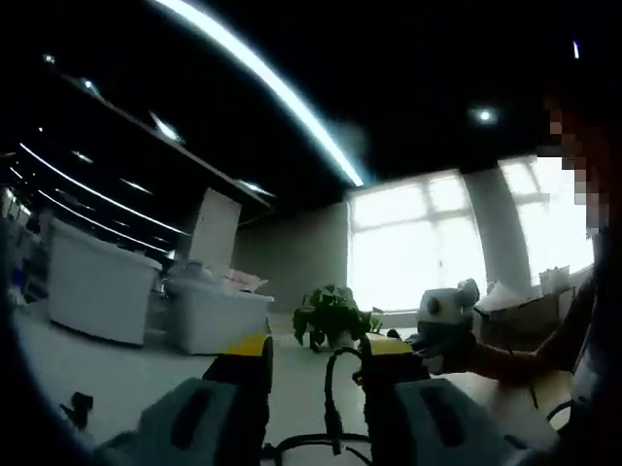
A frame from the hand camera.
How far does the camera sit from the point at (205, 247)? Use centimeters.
255.4 cm
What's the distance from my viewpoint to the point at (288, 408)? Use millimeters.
267 mm
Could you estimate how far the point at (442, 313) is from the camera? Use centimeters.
21.4 cm
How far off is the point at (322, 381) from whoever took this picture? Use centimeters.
43.0 cm
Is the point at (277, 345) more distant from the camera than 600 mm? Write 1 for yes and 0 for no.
1
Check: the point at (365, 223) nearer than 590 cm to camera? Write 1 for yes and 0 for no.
1
